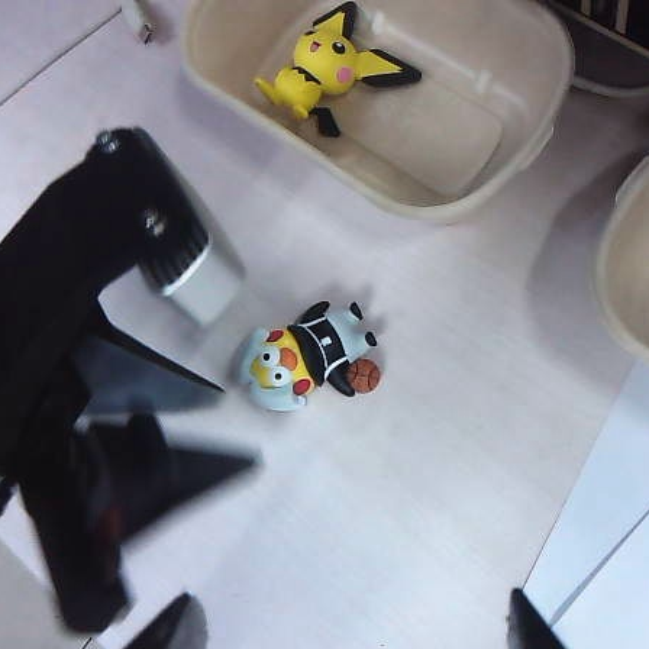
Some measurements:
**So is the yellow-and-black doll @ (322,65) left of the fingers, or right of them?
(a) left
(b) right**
a

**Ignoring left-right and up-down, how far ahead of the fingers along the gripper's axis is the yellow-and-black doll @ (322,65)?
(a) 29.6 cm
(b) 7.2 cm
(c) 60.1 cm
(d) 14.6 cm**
a

